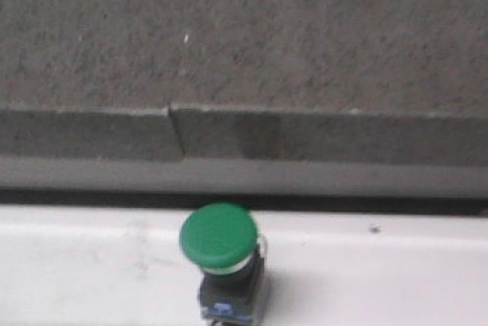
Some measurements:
The span of the green button from edge to edge is thirty-seven millimetres.
